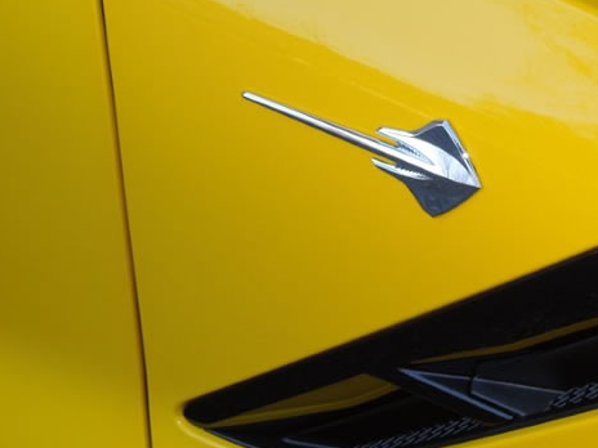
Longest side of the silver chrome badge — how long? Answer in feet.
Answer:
0.5 feet
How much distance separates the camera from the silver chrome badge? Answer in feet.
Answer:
4.0 feet
